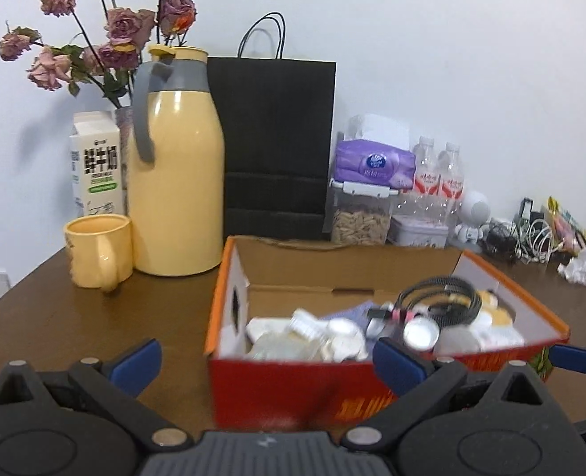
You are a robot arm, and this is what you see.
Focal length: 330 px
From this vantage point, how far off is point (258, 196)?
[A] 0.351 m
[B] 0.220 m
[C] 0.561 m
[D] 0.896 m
C
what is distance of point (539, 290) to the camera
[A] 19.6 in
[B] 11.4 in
A
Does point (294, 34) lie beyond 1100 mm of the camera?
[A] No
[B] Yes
A
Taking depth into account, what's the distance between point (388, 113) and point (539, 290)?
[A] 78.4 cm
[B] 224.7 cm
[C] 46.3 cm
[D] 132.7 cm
C
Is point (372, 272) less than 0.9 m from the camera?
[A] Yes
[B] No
A
